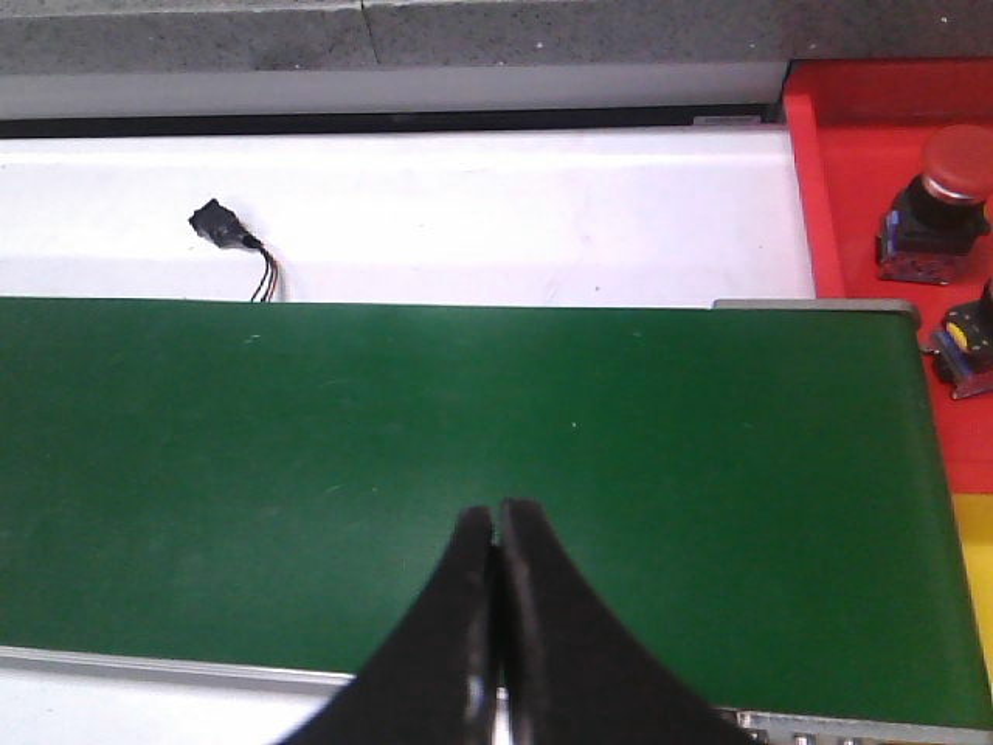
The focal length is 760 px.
Question: What's the along-axis gap between the gripper tips and the small black connector at [214, 224] (millimetres)?
Answer: ~330 mm

Question: Tell me whether the red button is above or below the gripper axis in the wrist view, and how far. In millimetres, please.
Answer: up: 39 mm

Question: How much reach is still needed along the approach axis to get level with the red button (millimetres)?
Answer: ~226 mm

Question: Left or right of the gripper: the small black connector at [214, 224]?
Answer: left

Question: Should you shift left or right to be lined up with the red button?
Answer: right

